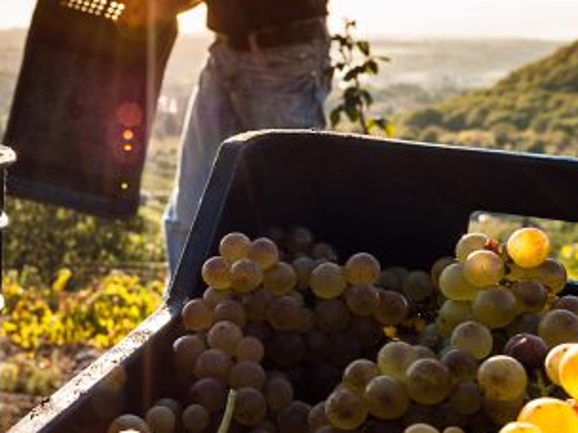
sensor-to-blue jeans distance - 2.3m
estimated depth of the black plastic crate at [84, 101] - 2.4m
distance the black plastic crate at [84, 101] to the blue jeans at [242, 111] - 0.3m
